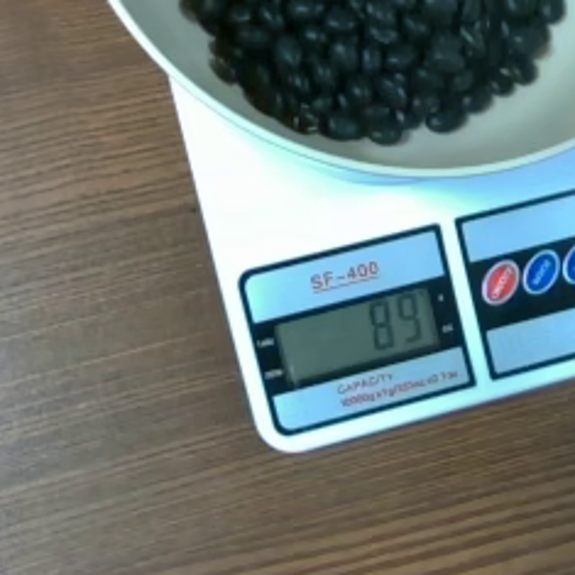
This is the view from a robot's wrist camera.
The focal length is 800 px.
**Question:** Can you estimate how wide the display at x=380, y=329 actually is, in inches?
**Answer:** 0.8 in.

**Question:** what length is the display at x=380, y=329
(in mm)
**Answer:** 51 mm.

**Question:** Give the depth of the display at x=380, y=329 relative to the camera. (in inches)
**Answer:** 10.3 in.

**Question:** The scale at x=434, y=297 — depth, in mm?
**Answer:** 263 mm.

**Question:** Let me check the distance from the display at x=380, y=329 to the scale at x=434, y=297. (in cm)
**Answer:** 2.1 cm.

